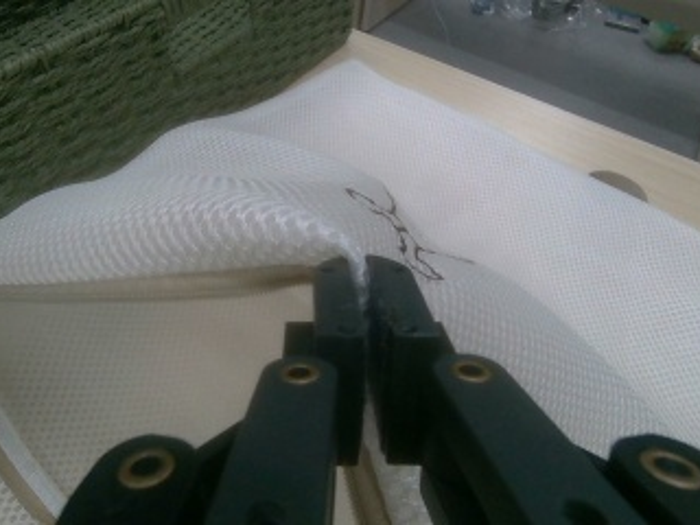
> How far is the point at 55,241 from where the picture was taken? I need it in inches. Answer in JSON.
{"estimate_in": 5.1}
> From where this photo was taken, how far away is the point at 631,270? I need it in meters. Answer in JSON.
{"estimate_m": 0.340}
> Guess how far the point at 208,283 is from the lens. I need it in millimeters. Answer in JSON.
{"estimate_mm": 134}
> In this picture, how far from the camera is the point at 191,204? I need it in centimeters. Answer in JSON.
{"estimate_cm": 13.0}
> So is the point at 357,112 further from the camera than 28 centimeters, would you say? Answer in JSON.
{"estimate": true}
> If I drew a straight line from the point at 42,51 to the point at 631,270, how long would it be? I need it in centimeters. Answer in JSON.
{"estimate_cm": 38.1}
